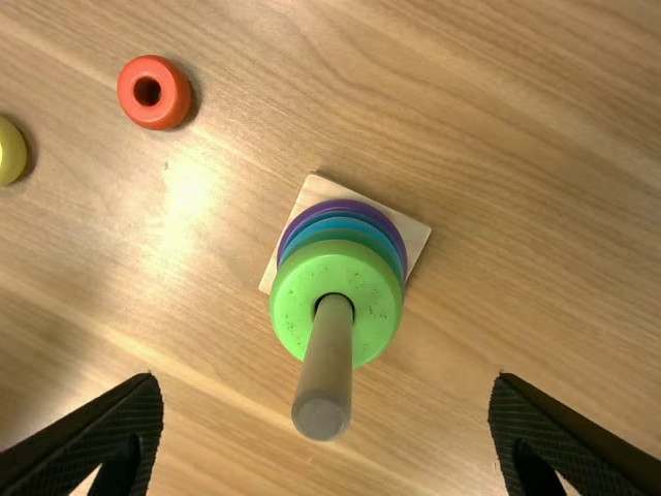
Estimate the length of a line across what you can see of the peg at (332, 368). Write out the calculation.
Actual size ≈ 1.4 cm
Edge pixels: (303, 361), (352, 373)
Size in the image = √((352 − 303)² + (373 − 361)²) = 50 px
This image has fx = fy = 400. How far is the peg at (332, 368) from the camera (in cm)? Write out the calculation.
Distance from the camera = focal length × actual size ÷ size in the image = 400 × 1.4 ÷ 50 = 11.2 cm
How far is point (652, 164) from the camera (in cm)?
24.8
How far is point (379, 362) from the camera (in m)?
0.287
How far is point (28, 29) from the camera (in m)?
0.253
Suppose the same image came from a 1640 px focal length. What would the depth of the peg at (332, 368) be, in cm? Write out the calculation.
Distance from the camera = focal length × actual size ÷ size in the image = 1640 × 1.4 ÷ 50 = 45.9 cm
